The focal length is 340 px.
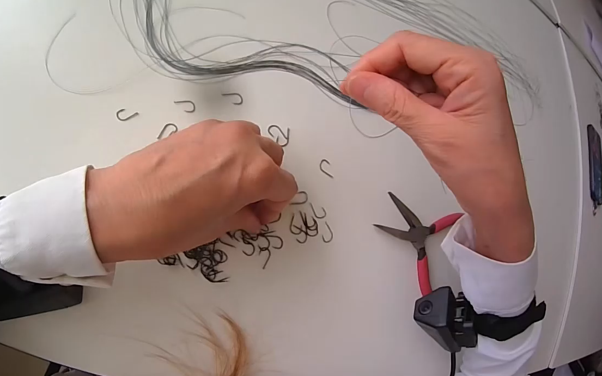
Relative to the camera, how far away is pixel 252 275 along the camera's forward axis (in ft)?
0.74

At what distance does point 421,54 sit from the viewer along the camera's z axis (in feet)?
0.47

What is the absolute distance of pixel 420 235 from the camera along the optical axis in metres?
0.27

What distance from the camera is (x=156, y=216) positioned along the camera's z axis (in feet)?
0.44

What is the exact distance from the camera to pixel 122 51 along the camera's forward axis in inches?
8.24

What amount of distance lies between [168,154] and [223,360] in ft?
0.50

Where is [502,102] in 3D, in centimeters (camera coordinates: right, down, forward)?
(9.5, -3.9, 13.1)

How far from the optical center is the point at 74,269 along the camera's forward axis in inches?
4.77

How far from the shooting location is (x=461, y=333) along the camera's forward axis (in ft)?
0.70

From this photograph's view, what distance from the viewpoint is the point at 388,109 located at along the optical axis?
0.15 meters

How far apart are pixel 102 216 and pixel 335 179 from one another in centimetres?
17.1

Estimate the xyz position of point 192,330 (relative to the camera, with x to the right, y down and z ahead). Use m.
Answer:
(-0.073, 0.100, 0.210)

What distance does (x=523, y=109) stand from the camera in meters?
0.35

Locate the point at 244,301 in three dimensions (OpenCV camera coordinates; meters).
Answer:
(-0.038, 0.080, 0.223)
